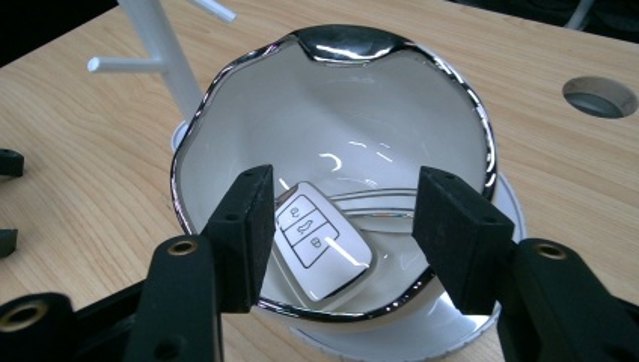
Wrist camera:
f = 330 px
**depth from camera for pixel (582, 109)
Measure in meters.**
0.271 m

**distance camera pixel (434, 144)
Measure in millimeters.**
153 mm

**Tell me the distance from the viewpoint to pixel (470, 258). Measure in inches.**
2.9 in

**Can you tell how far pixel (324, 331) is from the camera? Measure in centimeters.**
12.2 cm

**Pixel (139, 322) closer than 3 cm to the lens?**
No

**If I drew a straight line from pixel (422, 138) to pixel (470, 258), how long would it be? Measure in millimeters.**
95 mm

